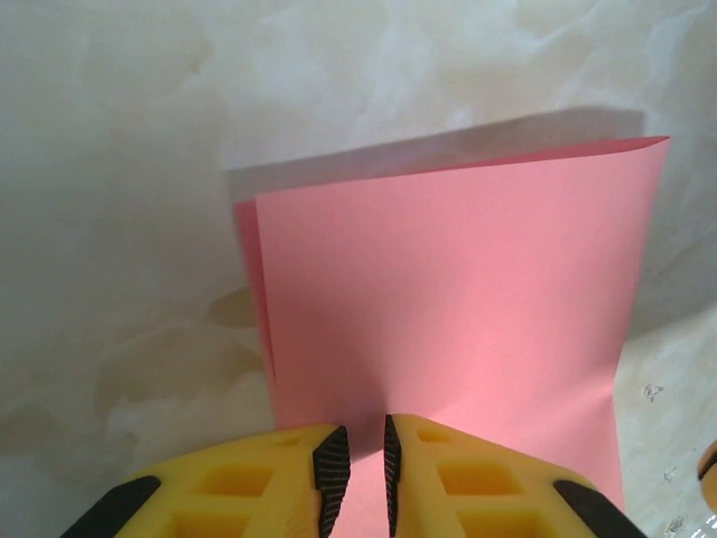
- i need the depth for the spot at pixel (299, 149)
In centimetres, please. Reply in plain English.
- 6.4 cm.
- What's the z-distance of the spot at pixel (438, 219) from the camera, in centimetres? Reply in plain English.
- 7.7 cm, roughly.
- Guess how far the spot at pixel (456, 300) is from the lens. In centimetres, please. Reply in plain English.
- The spot at pixel (456, 300) sits about 8.5 cm away.
- What is the distance between the camera and the spot at pixel (525, 395), in centimetres? Reply in plain English.
- Estimated at 10.6 cm.
- the depth at the spot at pixel (91, 429), in centimetres? Reply in plain English.
- Close to 6.3 cm.
